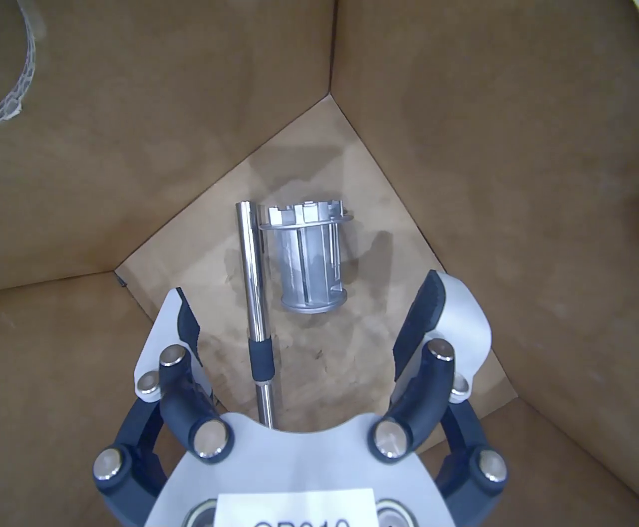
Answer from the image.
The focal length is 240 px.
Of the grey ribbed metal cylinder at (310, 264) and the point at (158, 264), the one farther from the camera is the point at (158, 264).
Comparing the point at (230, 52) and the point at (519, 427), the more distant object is the point at (519, 427).
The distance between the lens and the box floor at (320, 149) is 17.7 centimeters.
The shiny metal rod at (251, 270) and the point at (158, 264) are 8.5 centimeters apart.
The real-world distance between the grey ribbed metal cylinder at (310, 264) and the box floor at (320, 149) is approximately 9.5 centimeters.
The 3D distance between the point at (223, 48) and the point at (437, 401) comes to 13.9 centimeters.
